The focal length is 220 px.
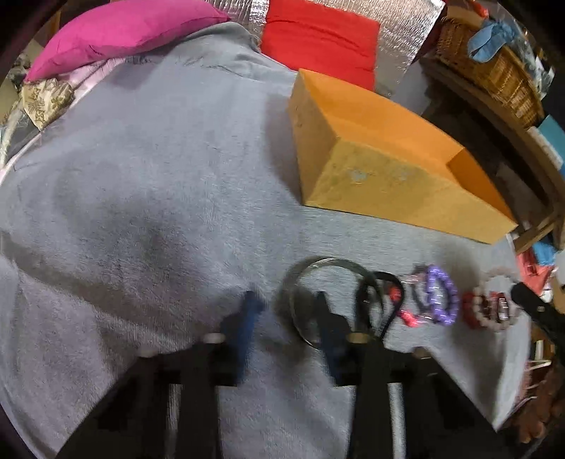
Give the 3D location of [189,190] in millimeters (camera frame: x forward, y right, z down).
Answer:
(147, -69, -38)

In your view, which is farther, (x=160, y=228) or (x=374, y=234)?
(x=374, y=234)

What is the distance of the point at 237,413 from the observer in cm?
8.5

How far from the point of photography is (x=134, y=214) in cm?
12.6

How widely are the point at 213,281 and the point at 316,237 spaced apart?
76 millimetres

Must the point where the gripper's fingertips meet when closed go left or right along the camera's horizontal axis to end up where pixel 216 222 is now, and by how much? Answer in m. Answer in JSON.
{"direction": "left", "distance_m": 0.044}

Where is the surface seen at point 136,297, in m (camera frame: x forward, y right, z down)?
(0.101, -0.084, 0.032)

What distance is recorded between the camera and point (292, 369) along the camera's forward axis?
0.344 feet

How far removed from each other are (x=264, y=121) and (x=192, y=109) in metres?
0.090

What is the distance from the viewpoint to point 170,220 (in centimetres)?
13.1

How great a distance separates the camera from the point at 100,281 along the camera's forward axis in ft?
0.318

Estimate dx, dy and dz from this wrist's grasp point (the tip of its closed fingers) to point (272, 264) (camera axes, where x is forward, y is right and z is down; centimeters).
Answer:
(0.4, -0.6, -2.1)

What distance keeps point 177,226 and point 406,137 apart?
365 millimetres

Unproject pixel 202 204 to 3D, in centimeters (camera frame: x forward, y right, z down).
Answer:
(14.4, -5.6, -2.6)

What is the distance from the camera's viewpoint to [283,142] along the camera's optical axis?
0.677ft

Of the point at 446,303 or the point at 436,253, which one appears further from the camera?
the point at 436,253

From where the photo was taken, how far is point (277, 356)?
0.107m

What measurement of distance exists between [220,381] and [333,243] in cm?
11.7

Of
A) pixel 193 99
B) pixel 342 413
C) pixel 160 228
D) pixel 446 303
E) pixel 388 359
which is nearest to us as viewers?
pixel 388 359

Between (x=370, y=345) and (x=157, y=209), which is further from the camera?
(x=157, y=209)

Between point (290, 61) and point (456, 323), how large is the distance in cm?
68.3

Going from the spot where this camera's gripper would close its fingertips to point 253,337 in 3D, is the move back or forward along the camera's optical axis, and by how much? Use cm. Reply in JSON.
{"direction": "back", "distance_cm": 2.1}

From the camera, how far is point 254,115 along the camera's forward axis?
0.740ft

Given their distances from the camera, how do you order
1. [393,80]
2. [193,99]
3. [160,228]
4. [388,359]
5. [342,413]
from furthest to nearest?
[393,80] → [193,99] → [160,228] → [342,413] → [388,359]

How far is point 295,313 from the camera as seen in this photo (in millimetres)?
122

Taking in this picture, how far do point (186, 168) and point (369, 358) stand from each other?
17.5 cm

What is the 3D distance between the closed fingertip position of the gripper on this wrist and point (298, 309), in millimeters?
13
